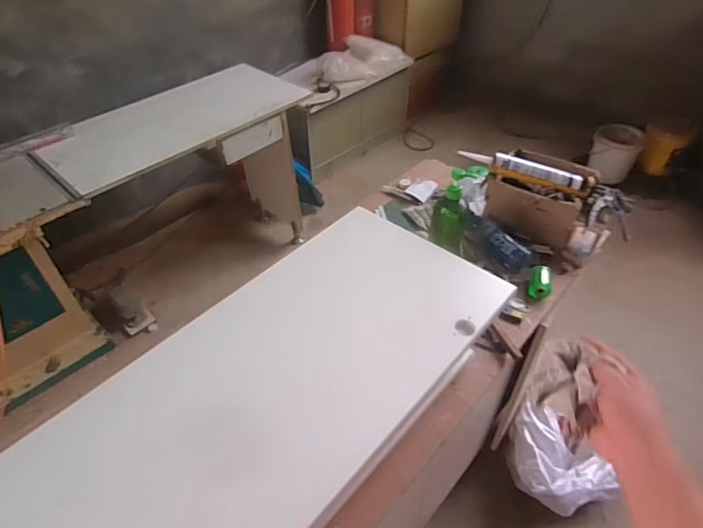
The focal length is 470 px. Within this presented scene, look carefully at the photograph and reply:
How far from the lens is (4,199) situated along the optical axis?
1712 mm

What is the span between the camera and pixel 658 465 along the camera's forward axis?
457 millimetres

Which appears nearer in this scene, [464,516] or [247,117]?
[464,516]

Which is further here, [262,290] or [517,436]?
[517,436]

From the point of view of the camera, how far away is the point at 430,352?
0.96m

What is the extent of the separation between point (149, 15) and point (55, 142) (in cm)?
91.7

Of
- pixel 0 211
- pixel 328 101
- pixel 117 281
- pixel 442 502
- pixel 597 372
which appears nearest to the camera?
pixel 597 372

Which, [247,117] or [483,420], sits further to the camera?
[247,117]

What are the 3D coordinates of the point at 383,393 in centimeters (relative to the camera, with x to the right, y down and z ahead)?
(6.6, 26.6, 95.4)

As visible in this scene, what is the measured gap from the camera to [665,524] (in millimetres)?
430

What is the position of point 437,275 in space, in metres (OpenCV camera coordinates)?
(0.179, 0.024, 0.965)

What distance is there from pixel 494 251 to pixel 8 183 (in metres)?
1.73

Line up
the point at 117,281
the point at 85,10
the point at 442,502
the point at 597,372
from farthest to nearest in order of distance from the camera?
1. the point at 117,281
2. the point at 85,10
3. the point at 442,502
4. the point at 597,372

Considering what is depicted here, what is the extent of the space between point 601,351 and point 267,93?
1.69 m

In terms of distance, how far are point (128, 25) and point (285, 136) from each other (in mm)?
952

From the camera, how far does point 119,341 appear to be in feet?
7.08

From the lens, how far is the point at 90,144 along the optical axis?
1708mm

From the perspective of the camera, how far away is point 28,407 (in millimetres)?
1928

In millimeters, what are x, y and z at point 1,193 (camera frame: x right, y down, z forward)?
(-1282, -258, 1703)

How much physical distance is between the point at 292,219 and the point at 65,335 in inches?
46.24

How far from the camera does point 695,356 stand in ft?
7.13

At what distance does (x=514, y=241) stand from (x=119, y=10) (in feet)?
6.83

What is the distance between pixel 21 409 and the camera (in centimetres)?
191.3
